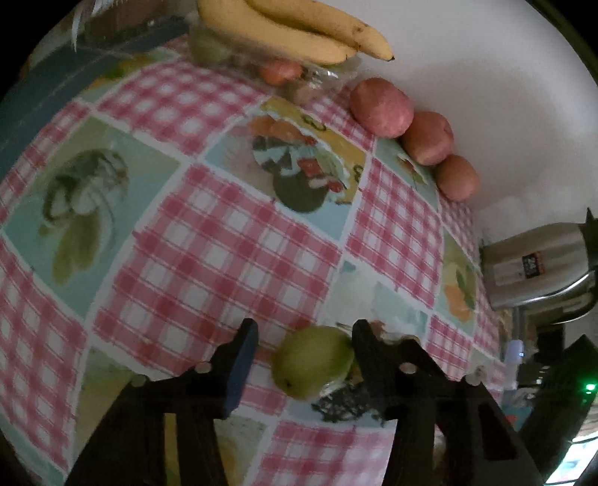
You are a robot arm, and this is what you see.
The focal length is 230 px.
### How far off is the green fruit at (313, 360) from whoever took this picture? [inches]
4.2 in.

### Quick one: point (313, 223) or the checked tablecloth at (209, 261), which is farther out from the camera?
Point (313, 223).

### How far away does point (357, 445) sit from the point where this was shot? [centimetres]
13.3 cm.

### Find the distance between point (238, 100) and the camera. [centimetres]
15.7 cm.

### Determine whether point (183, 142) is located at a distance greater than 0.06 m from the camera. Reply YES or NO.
YES.

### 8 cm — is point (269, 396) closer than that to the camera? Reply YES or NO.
NO.

